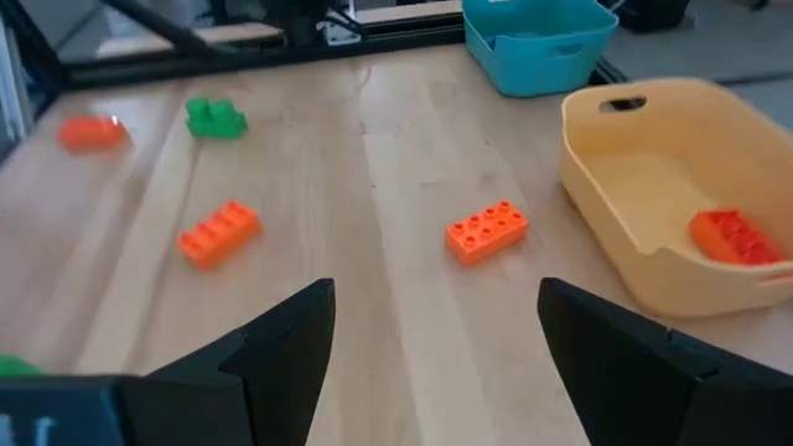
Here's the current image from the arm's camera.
(1) Someone behind the camera has a finger on the orange-red block at (493, 228). Should I tell them to slide it left or right to reach the green block at (216, 122)?
[A] left
[B] right
Solution: [A]
(2) From the camera's view, which side of the green block at (216, 122) faces away from the orange-red block at (493, 228), right or left, so a sideways reach there won't hit the orange-red block at (493, 228)?
[A] left
[B] right
Solution: [A]
